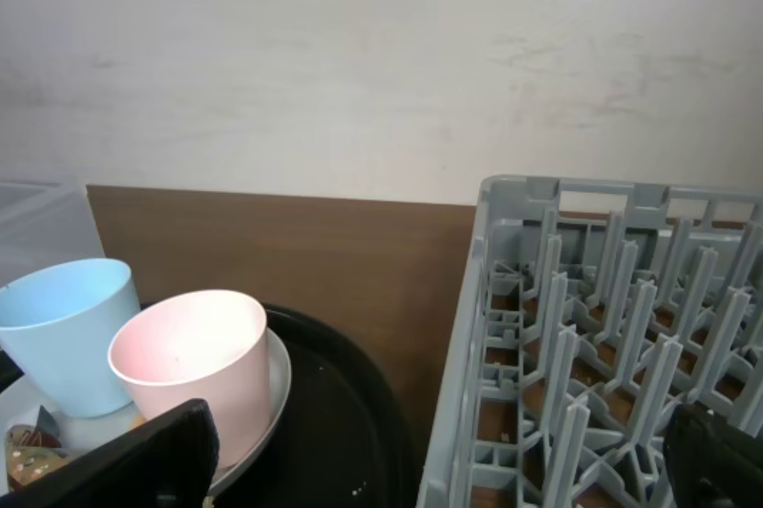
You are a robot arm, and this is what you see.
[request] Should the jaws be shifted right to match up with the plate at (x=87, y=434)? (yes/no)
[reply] no
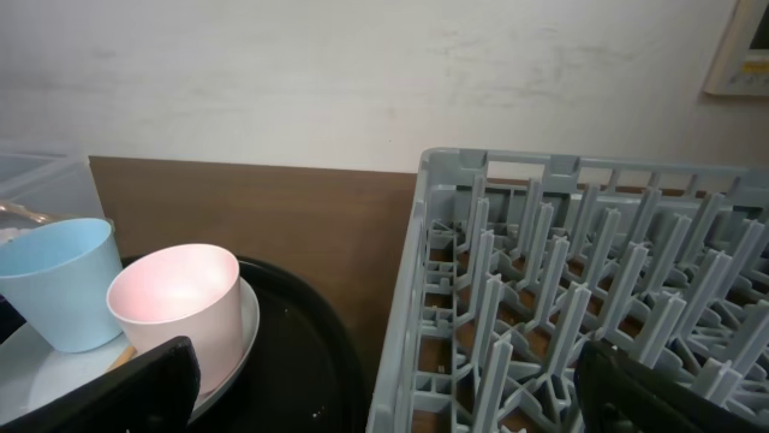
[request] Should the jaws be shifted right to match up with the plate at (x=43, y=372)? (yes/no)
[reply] no
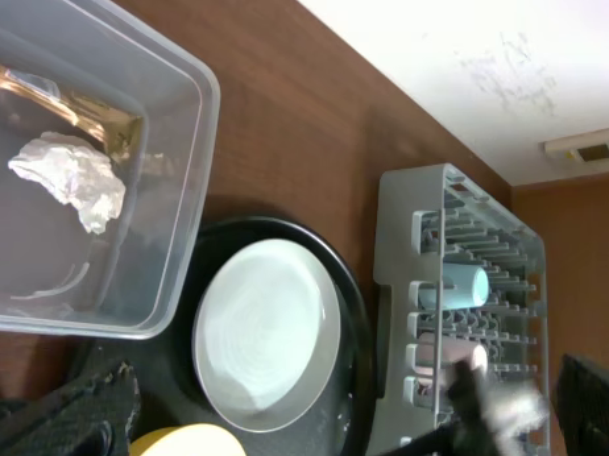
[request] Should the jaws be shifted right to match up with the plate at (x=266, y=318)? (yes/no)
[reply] no
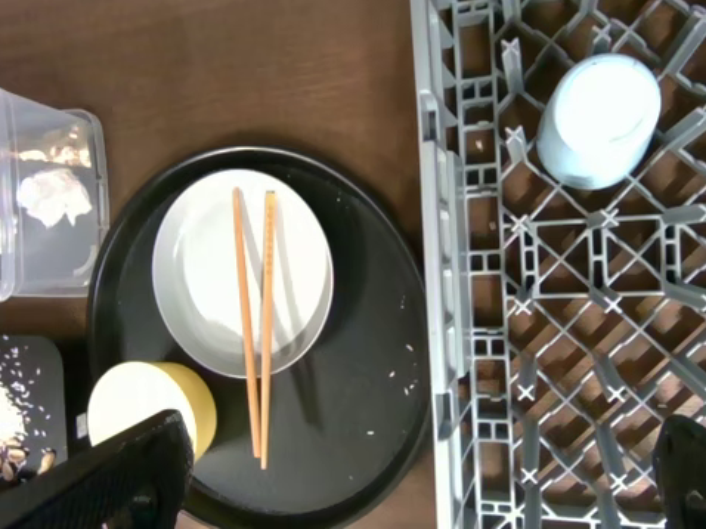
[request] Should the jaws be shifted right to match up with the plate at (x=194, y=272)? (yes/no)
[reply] no
